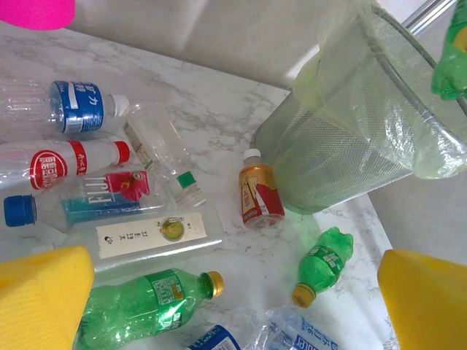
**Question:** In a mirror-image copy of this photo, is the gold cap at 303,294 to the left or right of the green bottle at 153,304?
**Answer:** left

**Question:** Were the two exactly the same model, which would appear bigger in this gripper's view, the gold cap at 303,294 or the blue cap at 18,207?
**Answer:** the blue cap

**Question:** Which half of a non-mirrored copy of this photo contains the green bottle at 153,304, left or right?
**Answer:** left

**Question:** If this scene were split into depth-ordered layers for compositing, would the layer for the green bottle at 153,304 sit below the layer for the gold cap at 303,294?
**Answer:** no

